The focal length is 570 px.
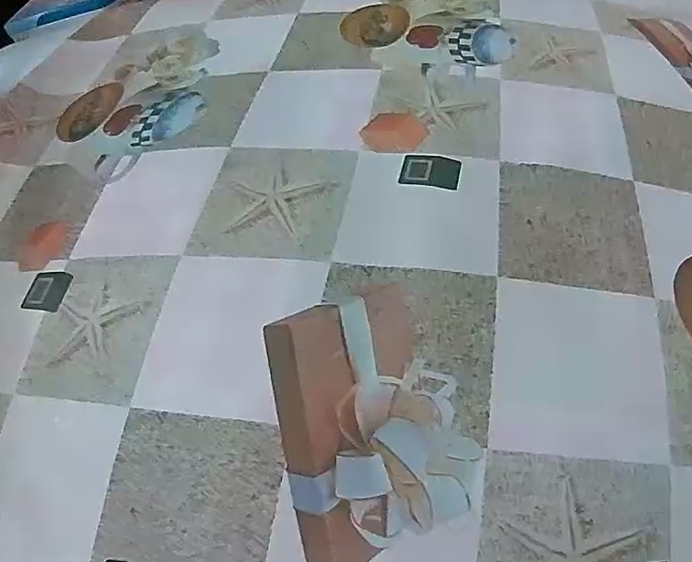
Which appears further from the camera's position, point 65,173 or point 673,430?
point 65,173

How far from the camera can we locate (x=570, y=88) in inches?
10.71

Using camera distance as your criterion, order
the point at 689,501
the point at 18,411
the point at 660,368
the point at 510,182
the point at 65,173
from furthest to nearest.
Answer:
the point at 65,173 > the point at 510,182 > the point at 18,411 > the point at 660,368 > the point at 689,501

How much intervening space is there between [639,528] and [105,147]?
302mm

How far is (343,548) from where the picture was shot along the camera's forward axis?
0.152 meters

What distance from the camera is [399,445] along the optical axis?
170 mm

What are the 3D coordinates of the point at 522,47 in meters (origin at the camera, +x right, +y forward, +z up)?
(0.097, 0.297, 0.139)

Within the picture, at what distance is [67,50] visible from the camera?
1.175ft

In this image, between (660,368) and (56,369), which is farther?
(56,369)

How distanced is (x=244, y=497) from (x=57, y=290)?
0.133 metres

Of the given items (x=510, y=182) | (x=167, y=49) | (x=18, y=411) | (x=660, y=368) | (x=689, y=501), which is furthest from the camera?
(x=167, y=49)

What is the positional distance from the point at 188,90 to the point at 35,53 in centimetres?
21.8

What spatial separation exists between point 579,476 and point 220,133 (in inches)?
8.83

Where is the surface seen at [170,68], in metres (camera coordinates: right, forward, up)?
(-0.108, 0.325, 0.136)

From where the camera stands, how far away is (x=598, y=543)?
143 millimetres

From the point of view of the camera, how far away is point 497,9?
1.062 feet

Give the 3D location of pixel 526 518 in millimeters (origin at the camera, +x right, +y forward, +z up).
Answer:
(54, 151, -69)

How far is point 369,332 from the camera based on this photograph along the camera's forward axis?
0.643 feet

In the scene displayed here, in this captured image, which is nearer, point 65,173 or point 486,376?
point 486,376

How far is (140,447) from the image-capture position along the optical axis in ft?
0.590

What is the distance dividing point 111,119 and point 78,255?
0.345ft

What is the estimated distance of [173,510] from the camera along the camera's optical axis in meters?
0.165

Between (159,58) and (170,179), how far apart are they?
12.8cm
